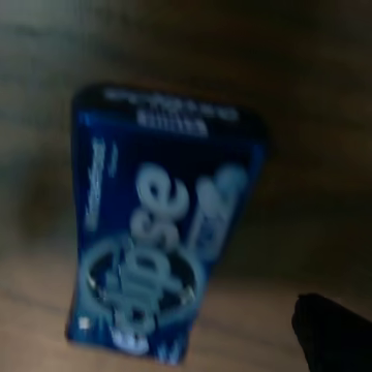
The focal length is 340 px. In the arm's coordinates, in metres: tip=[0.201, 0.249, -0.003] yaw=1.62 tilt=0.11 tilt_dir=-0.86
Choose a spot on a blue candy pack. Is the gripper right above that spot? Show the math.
Blue candy pack: at (163, 257)
Going straight down, the gripper lands at: (141, 292)
Error right in the picture ≈ 0.006 m
Error up in the picture ≈ 0.018 m
Picture right, in the arm's axes = (cos(yaw), sin(yaw)) = (cos(1.62), sin(1.62)) = (-0.049, 0.999)
Picture up, in the arm's axes = (-sin(yaw), cos(yaw)) = (-0.999, -0.049)
Move = error right · picture right + error up · picture up = 0.006 · (-0.049, 0.999) + 0.018 · (-0.999, -0.049) = (-0.018, 0.005) m
New position = tip + move = (0.201, 0.249) + (-0.018, 0.005) = (0.183, 0.254) m
Length of the move = √((-0.018)² + 0.005²) = 0.019 m
Lined up (within 0.02 m)? 0.019 < 0.02, so yes
